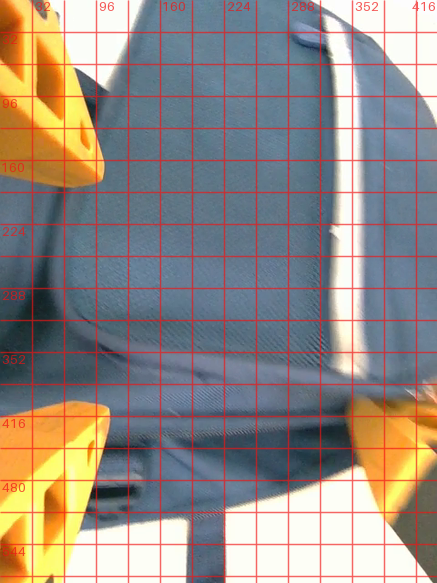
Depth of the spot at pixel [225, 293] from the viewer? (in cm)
13.9cm.
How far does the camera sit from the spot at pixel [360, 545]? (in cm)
23.2cm.
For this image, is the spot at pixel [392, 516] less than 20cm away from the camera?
Yep.
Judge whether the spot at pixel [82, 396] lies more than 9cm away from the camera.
Yep.
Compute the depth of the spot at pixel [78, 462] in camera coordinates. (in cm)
7.3cm.
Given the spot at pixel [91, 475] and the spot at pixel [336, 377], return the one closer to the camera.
The spot at pixel [91, 475].
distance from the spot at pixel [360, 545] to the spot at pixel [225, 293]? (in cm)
21.1cm.
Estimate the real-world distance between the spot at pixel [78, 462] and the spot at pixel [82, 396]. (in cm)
6.6cm.
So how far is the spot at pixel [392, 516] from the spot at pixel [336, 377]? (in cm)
4.4cm.
